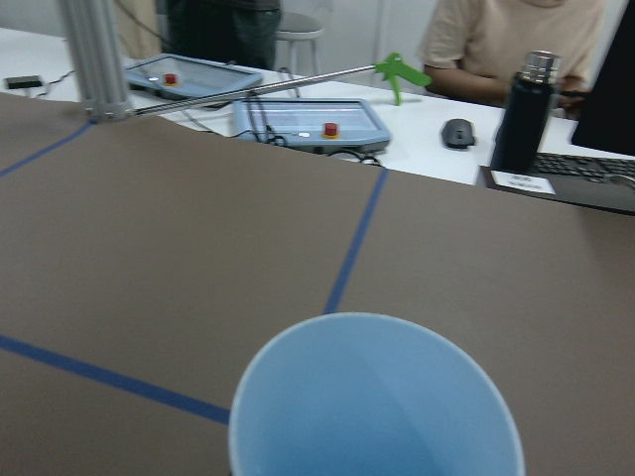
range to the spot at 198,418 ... 11.3 in.
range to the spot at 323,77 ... 40.8 in.
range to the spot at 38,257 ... 15.8 in.
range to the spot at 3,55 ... 47.2 in.
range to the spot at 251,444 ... 6.2 in.
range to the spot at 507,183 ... 26.0 in.
